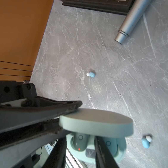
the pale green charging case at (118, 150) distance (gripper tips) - 4 cm
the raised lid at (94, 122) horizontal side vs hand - Right
